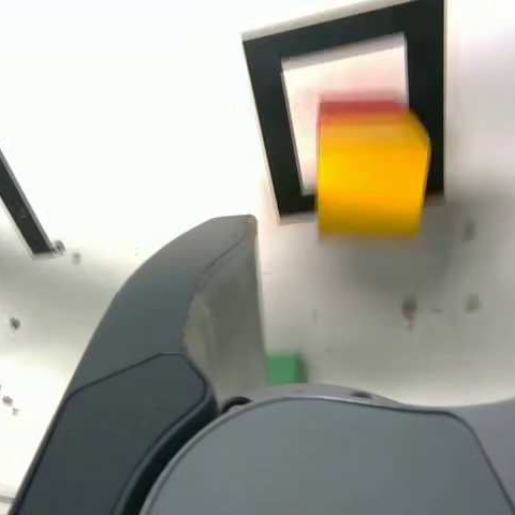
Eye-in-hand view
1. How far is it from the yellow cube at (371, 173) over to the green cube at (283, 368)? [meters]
~0.193 meters
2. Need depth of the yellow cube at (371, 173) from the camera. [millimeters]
It's roughly 167 millimeters from the lens.
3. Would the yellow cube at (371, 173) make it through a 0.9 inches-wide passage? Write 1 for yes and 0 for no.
0
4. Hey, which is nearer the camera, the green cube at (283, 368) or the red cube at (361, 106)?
The red cube is in front.
